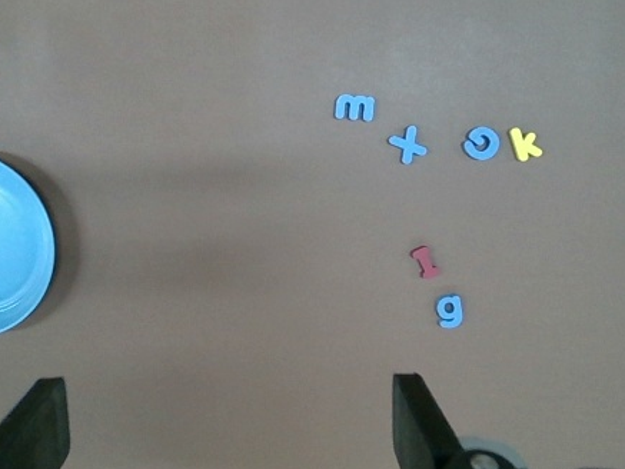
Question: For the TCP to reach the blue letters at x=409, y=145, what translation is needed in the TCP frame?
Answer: 6.0 inches to the right; 2.0 inches up; 15.2 inches forward

